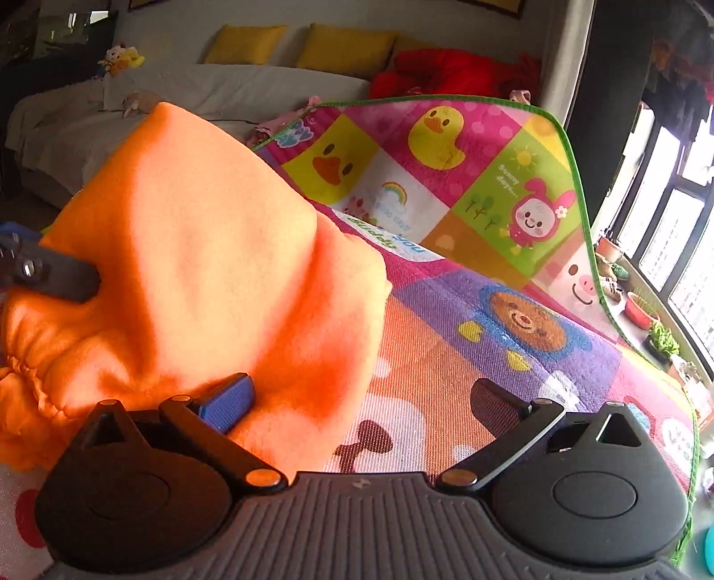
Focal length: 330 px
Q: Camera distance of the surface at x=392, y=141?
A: About 23.0 in from the camera.
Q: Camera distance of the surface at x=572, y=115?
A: About 28.7 in from the camera.
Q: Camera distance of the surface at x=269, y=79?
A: About 44.6 in from the camera.
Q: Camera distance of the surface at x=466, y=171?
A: About 20.4 in from the camera.
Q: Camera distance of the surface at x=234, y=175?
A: About 5.5 in from the camera.
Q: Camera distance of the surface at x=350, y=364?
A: About 5.6 in from the camera.
